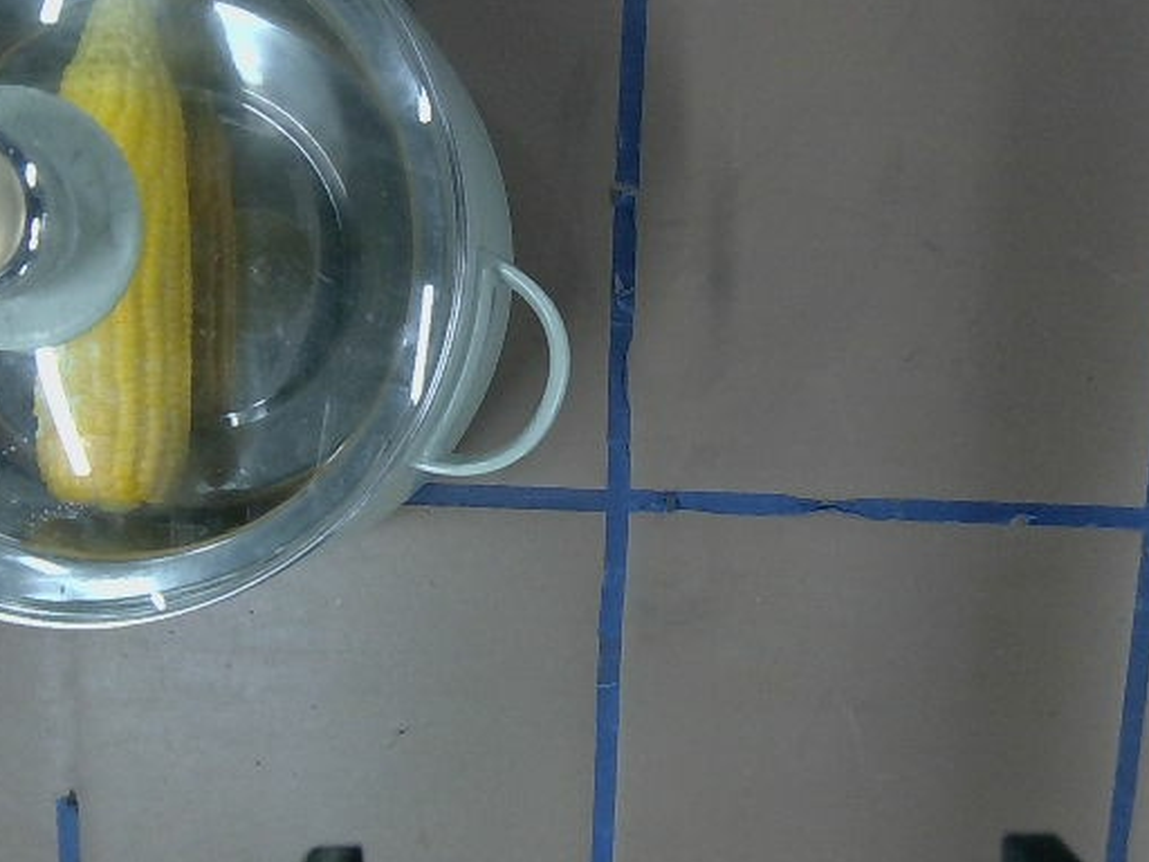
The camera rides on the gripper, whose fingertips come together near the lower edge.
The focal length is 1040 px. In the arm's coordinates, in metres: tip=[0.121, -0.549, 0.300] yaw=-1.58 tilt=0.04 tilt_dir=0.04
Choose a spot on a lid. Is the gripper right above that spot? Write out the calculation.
Lid: at (279, 283)
Where the gripper would land: (630, 567)
Offset right in the image ≈ -0.136 m
Offset up in the image ≈ 0.122 m
Image right, in the arm's axes = (cos(yaw), sin(yaw)) = (cos(-1.58), sin(-1.58)) = (-0.009, -1.000)
Image up, in the arm's axes = (-sin(yaw), cos(yaw)) = (1.000, -0.009)
Move = offset right × image right + offset up × image up = -0.136 × (-0.009, -1.000) + 0.122 × (1.000, -0.009) = (0.123, 0.135) m
Goal = tip + move = (0.121, -0.549) + (0.123, 0.135) = (0.244, -0.414) m
Length of the move = √(0.123² + 0.135²) = 0.183 m
Lined up (within 0.02 m)? 0.183 ≥ 0.02, so no
